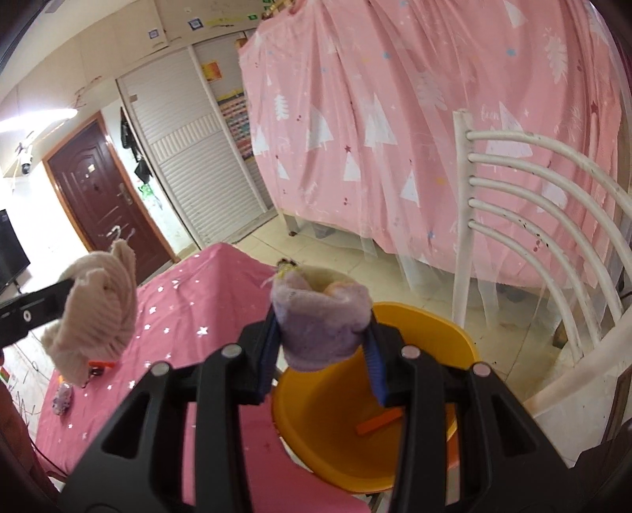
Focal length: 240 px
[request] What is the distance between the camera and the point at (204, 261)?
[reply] Roughly 36.2 centimetres
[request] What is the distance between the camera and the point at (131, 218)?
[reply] Roughly 208.3 centimetres
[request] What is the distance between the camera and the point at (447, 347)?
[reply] Roughly 25.9 centimetres
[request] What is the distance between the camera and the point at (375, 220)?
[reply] Roughly 105.9 centimetres
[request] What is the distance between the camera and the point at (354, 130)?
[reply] Roughly 96.6 centimetres
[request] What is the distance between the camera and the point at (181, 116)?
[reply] Roughly 162.9 centimetres
